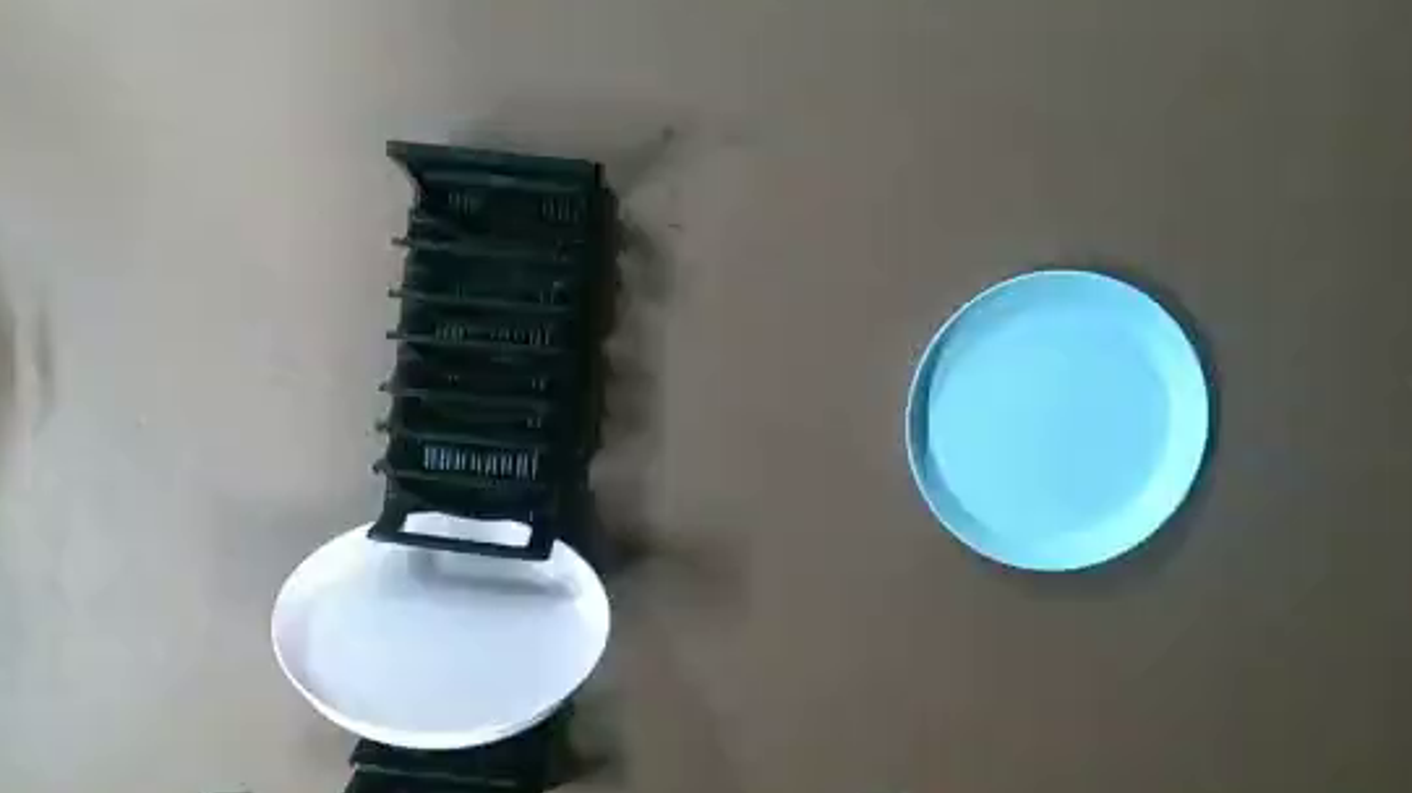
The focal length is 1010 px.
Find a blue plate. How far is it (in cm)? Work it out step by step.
Pixel: (1060, 395)
Edge pixels: (949, 528), (1165, 313)
Span in pixels = √((1165 − 949)² + (528 − 313)²) = 305 px
Actual span ≈ 18.5 cm
Depth = focal length × actual span / span in pixels = 1010 × 18.5 / 305 = 61.3 cm
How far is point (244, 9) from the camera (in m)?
0.620
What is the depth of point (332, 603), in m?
0.578
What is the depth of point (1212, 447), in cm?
63.1
